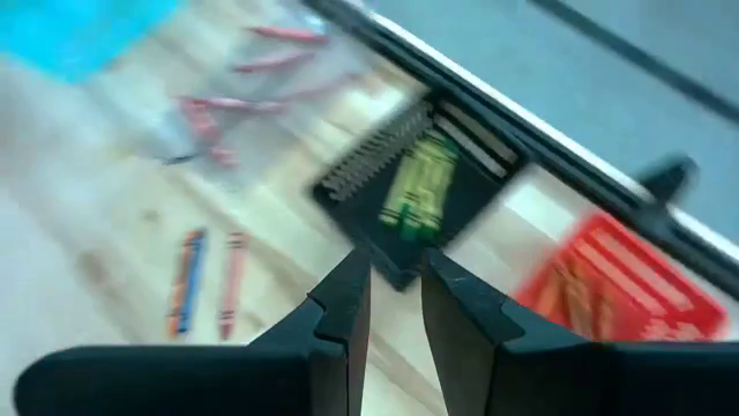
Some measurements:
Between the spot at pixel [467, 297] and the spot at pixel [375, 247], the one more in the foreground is the spot at pixel [467, 297].
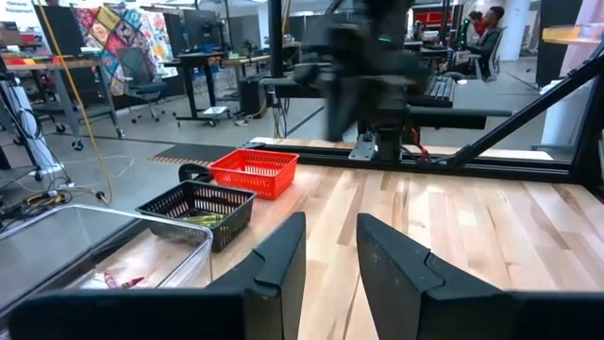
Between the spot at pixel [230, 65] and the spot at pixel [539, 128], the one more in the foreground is the spot at pixel [539, 128].
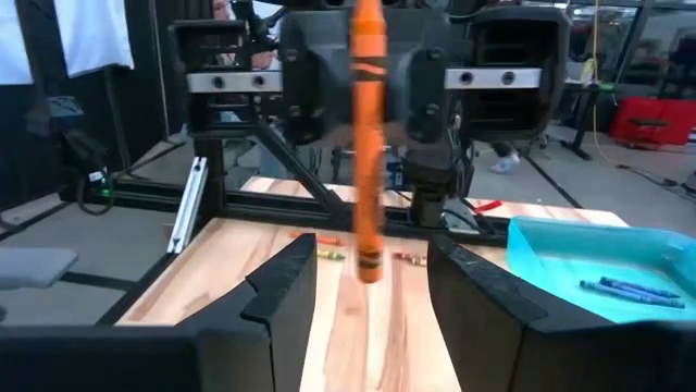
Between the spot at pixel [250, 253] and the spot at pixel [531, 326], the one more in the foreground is the spot at pixel [531, 326].
